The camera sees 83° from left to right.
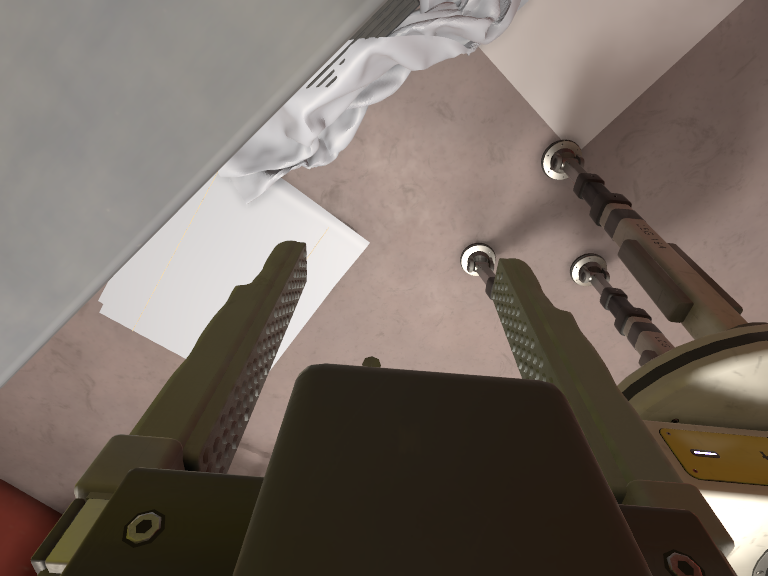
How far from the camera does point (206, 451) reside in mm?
79

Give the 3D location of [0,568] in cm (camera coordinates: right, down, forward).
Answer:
(-140.5, 102.8, 159.5)

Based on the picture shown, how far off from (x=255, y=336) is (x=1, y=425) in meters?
2.091

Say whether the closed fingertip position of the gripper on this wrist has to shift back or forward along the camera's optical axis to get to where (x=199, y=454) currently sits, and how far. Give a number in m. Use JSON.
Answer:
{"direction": "back", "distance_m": 0.091}

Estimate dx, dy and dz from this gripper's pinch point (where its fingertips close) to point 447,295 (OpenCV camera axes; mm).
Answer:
(181, 29, 1117)

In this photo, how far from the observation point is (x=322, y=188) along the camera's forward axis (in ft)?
3.774

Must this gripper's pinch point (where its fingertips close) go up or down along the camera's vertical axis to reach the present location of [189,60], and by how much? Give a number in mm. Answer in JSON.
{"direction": "up", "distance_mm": 169}

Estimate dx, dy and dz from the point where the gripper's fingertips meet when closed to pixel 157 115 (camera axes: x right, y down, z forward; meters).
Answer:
(-0.192, -0.134, 0.188)

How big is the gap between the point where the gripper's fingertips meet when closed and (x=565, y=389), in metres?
0.083

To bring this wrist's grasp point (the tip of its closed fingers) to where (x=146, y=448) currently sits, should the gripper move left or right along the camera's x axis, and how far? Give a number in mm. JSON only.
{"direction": "left", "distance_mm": 46}

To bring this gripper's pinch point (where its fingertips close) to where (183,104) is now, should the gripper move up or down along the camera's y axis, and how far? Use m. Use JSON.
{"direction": "up", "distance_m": 0.141}

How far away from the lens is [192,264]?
47.26 inches

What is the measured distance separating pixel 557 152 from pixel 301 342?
909mm

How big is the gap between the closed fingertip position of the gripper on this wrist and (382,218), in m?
1.031

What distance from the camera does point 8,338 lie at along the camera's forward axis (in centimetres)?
46.7

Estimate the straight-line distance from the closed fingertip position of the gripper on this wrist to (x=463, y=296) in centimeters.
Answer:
114.0

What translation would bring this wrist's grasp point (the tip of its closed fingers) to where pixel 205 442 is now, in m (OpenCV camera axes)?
(-0.039, 0.035, -0.089)

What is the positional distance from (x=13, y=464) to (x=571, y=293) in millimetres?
2149

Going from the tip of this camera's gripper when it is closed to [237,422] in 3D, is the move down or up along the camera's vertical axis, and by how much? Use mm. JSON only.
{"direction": "down", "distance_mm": 37}

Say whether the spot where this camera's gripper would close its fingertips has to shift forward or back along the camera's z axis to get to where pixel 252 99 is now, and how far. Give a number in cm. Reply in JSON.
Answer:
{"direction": "forward", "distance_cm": 18.0}
